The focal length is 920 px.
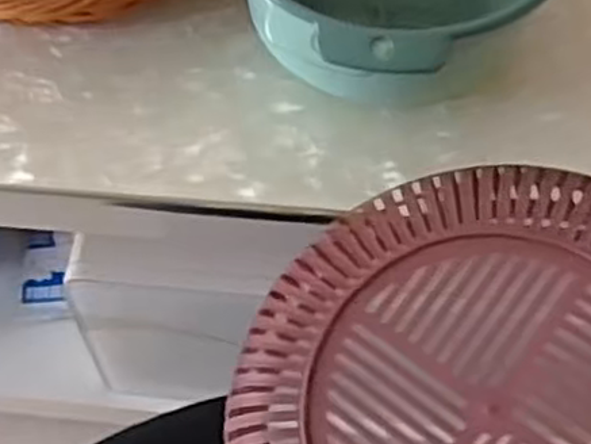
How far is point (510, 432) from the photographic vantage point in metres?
0.285

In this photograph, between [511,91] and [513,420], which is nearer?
[513,420]

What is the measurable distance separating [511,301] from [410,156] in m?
0.165

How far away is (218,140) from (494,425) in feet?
0.716

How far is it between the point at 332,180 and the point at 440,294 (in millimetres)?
147

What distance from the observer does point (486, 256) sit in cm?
31.0

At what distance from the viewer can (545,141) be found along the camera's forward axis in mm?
457

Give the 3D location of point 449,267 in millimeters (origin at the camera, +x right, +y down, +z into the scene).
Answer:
(51, 15, 312)

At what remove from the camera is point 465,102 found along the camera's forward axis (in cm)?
46.8

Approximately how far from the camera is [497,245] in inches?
12.23

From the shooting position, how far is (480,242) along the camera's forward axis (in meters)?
0.313

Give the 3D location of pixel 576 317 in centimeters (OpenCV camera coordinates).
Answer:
(8.6, 2.9, 29.2)

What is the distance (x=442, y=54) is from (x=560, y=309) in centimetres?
14.1

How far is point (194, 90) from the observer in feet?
1.544

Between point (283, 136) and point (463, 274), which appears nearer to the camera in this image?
point (463, 274)

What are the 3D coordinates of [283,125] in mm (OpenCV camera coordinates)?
(-6, -49, 462)

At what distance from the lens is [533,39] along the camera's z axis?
485 millimetres

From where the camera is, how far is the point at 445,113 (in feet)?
1.531

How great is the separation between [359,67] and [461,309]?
5.43 inches

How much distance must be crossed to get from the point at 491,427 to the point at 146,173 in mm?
221

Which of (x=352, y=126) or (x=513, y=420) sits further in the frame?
(x=352, y=126)
